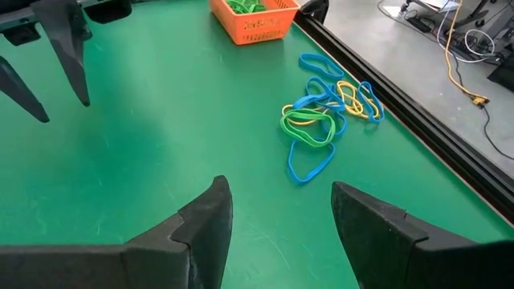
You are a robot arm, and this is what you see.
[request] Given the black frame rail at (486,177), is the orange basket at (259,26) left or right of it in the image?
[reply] Left
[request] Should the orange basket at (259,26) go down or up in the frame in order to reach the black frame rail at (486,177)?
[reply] Down
